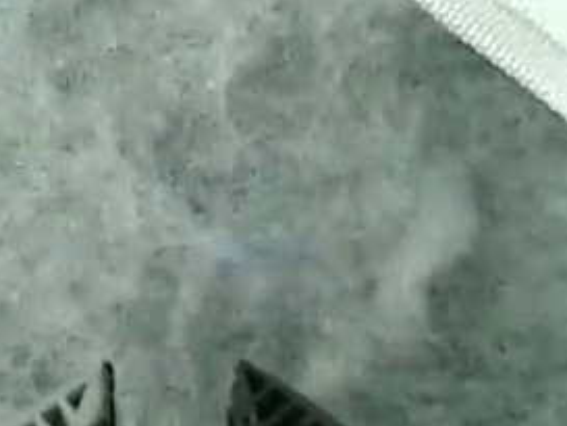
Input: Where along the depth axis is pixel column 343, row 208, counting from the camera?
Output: 162 mm
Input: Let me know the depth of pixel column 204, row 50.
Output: 170 mm
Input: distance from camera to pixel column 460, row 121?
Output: 167 mm
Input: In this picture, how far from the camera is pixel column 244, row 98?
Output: 168 mm
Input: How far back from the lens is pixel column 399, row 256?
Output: 160 mm
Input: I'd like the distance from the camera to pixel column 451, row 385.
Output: 154 mm
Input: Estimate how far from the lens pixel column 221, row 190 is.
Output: 163 mm
